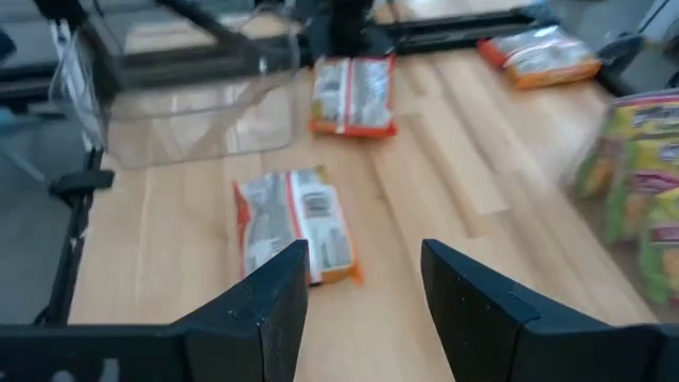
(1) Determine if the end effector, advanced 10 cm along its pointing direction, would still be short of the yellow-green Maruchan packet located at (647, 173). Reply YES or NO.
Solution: YES
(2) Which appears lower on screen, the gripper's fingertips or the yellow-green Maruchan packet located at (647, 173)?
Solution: the gripper's fingertips
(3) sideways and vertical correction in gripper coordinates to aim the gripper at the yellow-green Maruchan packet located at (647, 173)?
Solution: 29.1 cm right / 4.2 cm down
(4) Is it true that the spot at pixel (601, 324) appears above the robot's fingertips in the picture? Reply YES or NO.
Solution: NO
